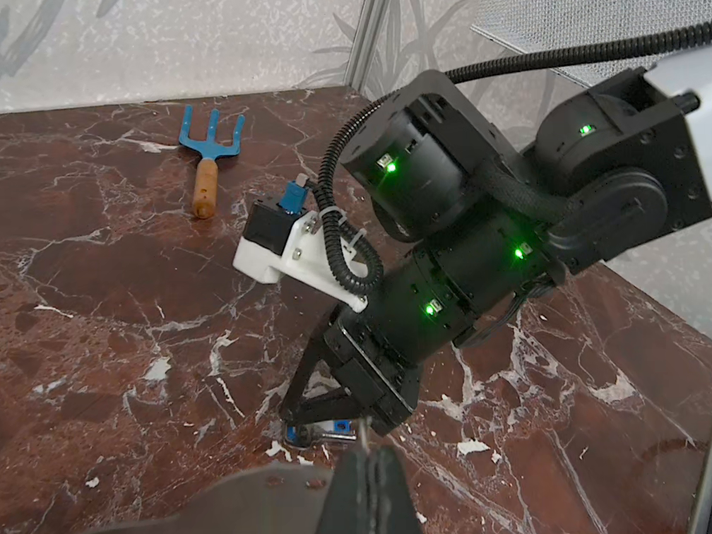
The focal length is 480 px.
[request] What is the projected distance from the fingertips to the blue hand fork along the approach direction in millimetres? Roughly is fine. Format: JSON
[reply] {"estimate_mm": 394}
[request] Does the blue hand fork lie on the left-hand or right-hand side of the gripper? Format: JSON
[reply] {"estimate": "left"}
